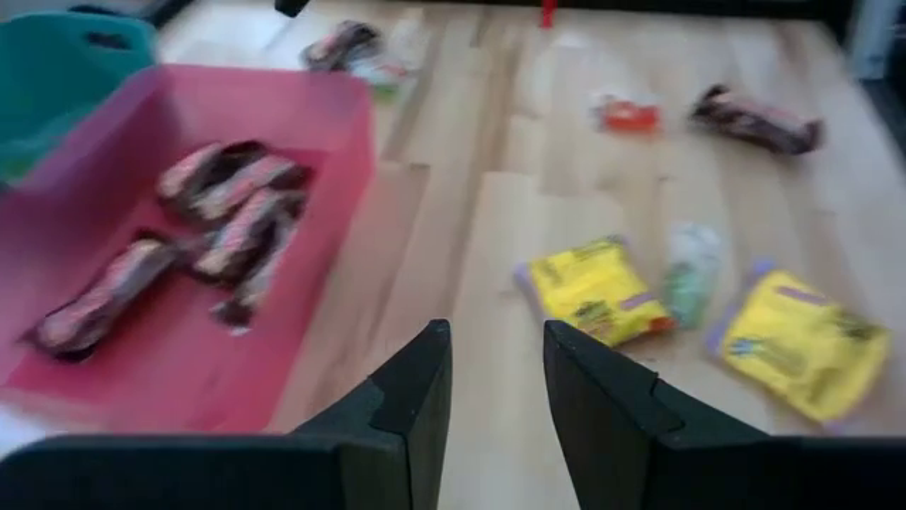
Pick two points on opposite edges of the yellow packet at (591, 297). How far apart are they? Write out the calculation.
Actual span ≈ 6.2 cm
Endpoints: (541, 315), (641, 281)
Apparent span = sqrt((641 - 541)^2 + (315 - 281)^2) = 106 px
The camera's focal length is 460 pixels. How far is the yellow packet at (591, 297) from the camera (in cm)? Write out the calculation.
Depth = focal length * actual span / apparent span = 460 * 6.2 / 106 = 26.9 cm
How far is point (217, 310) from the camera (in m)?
0.262
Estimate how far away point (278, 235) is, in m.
0.297
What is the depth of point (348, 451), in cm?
3.6
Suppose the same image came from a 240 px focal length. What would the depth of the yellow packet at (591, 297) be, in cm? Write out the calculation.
Depth = focal length * actual span / apparent span = 240 * 6.2 / 106 = 14.0 cm
